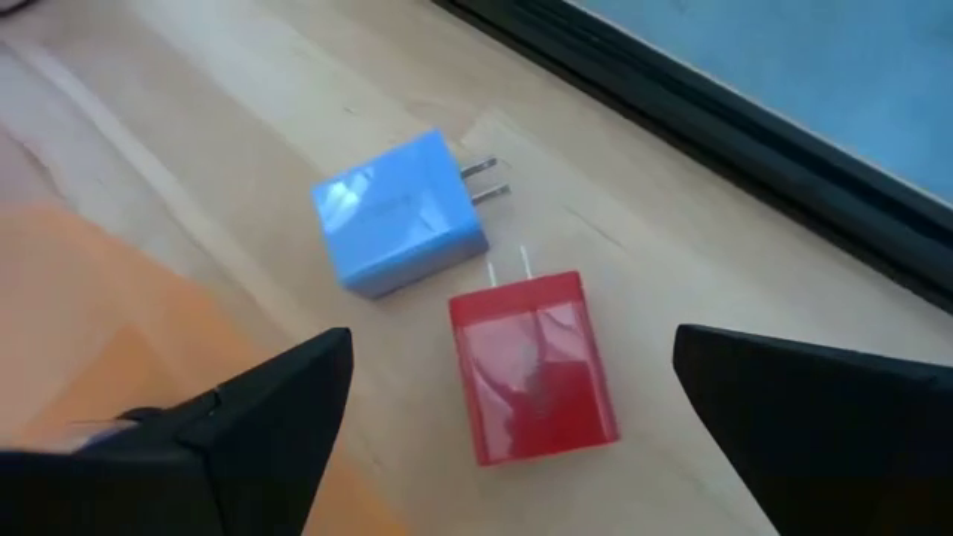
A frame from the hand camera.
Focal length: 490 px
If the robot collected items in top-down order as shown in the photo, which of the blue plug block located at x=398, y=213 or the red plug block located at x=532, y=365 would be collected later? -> The red plug block
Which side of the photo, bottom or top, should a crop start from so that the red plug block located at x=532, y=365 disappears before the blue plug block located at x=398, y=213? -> Bottom
